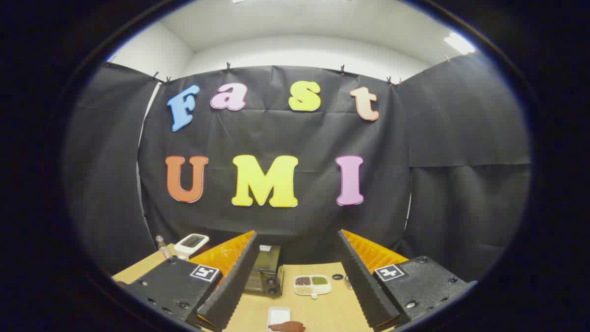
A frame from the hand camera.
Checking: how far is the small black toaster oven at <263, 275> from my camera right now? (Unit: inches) 15 in
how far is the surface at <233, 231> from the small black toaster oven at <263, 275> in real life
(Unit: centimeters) 45 cm
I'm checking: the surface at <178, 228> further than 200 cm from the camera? no
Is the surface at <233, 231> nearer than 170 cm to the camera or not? yes
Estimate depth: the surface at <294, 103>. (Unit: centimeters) 84 cm
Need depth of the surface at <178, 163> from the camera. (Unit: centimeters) 77 cm
